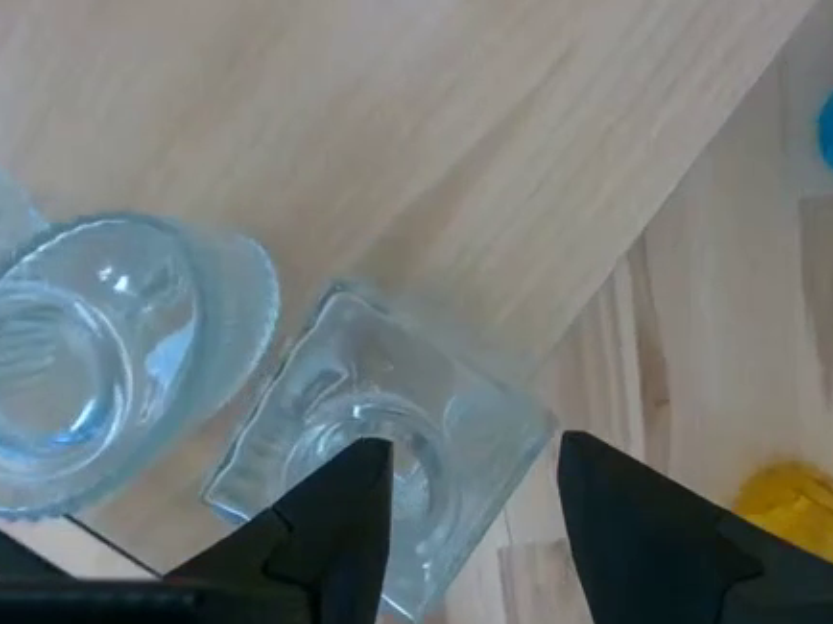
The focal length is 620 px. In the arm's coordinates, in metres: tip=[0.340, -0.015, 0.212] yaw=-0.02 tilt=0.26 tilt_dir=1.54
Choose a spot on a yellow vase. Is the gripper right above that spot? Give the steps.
Yellow vase: at (797, 502)
Going straight down, the gripper lands at: (464, 399)
Gap right in the picture ≈ 0.183 m
Gap up in the picture ≈ -0.078 m
Picture right, in the arm's axes = (cos(yaw), sin(yaw)) = (cos(-0.02), sin(-0.02)) = (1.000, -0.020)
Picture up, in the arm's axes = (-sin(yaw), cos(yaw)) = (0.020, 1.000)
Move = gap right × picture right + gap up × picture up = 0.183 × (1.000, -0.020) + (-0.078) × (0.020, 1.000) = (0.181, -0.082) m
New position = tip + move = (0.340, -0.015) + (0.181, -0.082) = (0.521, -0.097) m
Length of the move = √(0.181² + (-0.082)²) = 0.199 m
Lined up (within 0.02 m)? 0.199 ≥ 0.02, so no
